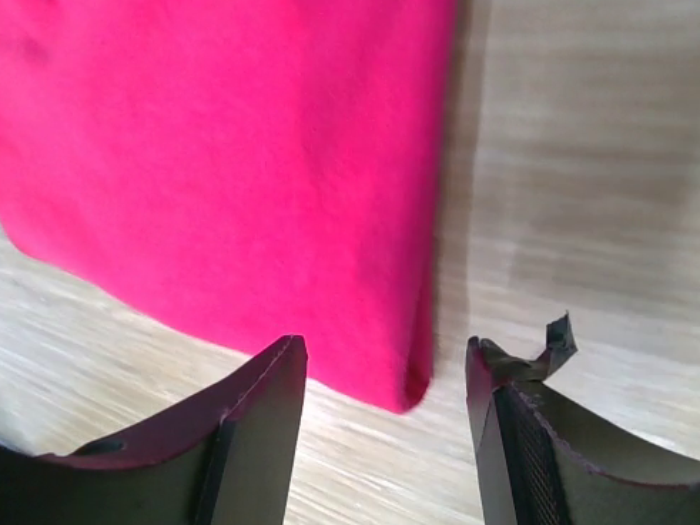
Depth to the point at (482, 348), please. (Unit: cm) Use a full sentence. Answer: From the look of it, the point at (482, 348) is 13.2 centimeters from the camera.
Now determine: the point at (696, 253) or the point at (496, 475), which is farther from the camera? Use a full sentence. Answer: As for the point at (696, 253) and the point at (496, 475), the farther away is the point at (696, 253).
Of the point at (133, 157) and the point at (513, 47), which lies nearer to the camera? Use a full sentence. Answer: When the point at (133, 157) and the point at (513, 47) are compared by distance to the camera, the closer is the point at (513, 47).
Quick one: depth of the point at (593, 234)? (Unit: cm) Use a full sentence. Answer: The estimated depth of the point at (593, 234) from the camera is 14.0 centimeters.
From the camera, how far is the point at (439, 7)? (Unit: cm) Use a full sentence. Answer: The point at (439, 7) sits 12.9 centimeters from the camera.
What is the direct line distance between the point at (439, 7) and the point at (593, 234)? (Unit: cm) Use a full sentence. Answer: Measured point to point, the point at (439, 7) and the point at (593, 234) are 6.8 centimeters apart.
